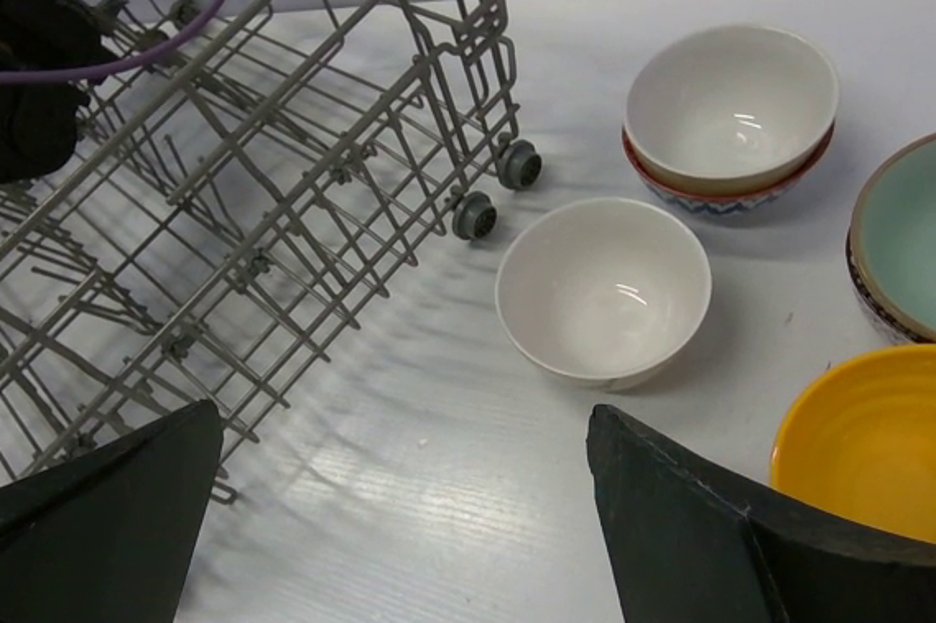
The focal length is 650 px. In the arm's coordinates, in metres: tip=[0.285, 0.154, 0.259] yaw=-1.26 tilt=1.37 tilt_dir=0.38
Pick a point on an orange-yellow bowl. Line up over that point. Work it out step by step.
Orange-yellow bowl: pixel (854, 456)
Spot straight below the gripper: (562, 569)
Error right in the picture ≈ 0.144 m
Error up in the picture ≈ 0.036 m
Picture right, in the arm's axes = (cos(yaw), sin(yaw)) = (cos(-1.26), sin(-1.26)) = (0.306, -0.952)
Picture up, in the arm's axes = (-sin(yaw), cos(yaw)) = (0.952, 0.306)
Move = error right × picture right + error up × picture up = 0.144 × (0.306, -0.952) + 0.036 × (0.952, 0.306) = (0.078, -0.126) m
Goal = tip + move = (0.285, 0.154) + (0.078, -0.126) = (0.363, 0.028) m
Length of the move = √(0.078² + (-0.126)²) = 0.148 m
Lined up to begin with (within 0.02 m)? 0.148 ≥ 0.02, so no
